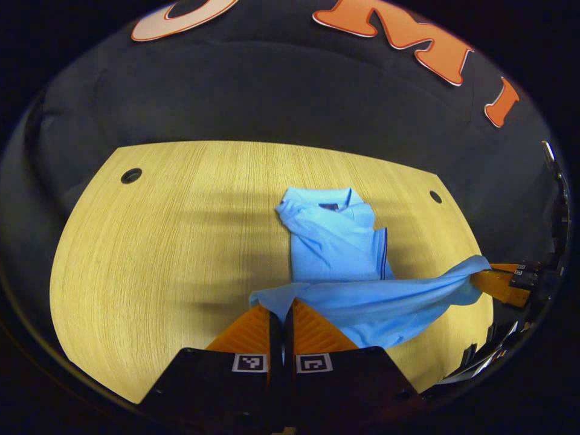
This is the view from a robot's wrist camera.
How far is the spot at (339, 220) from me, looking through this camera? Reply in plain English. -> It's about 32.5 cm away.
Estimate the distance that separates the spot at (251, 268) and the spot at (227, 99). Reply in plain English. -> 39.7 cm or so.
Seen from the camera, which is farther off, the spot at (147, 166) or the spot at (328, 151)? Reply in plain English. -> That would be the spot at (328, 151).
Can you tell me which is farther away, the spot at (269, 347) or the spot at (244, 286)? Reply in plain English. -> The spot at (244, 286), by depth.
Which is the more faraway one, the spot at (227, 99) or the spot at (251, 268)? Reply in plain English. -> The more distant is the spot at (227, 99).
